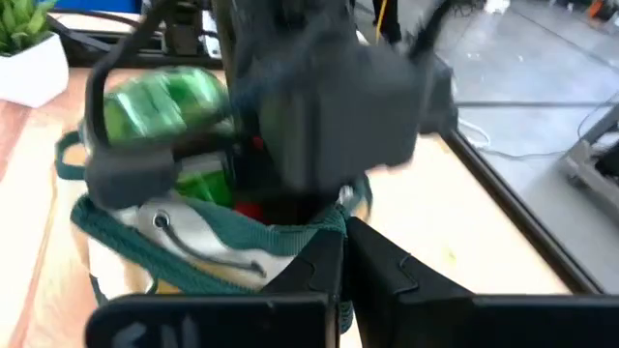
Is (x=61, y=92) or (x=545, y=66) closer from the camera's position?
(x=61, y=92)

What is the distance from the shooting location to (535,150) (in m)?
2.201

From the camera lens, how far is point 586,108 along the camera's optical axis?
9.533 feet

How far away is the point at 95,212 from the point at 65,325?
0.162 meters

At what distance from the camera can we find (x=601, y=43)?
437.1cm

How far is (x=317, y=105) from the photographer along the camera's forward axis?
0.313ft

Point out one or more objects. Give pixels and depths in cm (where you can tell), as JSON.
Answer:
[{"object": "green spray bottle", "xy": [165, 106]}, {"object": "red glove", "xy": [253, 209], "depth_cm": 15.1}]

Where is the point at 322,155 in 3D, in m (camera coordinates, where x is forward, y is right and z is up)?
(0.104, 0.003, 0.007)

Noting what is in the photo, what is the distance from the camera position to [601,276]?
1.506 m

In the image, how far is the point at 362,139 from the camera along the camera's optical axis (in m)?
0.108

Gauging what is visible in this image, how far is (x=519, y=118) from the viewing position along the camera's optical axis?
250.0 centimetres

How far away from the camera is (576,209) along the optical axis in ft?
6.016

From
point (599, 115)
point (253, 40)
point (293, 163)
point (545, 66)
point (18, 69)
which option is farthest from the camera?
point (545, 66)

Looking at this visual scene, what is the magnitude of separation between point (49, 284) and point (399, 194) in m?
0.351

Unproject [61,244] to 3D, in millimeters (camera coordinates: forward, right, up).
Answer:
(263, -212, -58)

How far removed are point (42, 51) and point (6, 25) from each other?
0.133ft

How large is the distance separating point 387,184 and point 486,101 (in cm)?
266.8

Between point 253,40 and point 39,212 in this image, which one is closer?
point 253,40
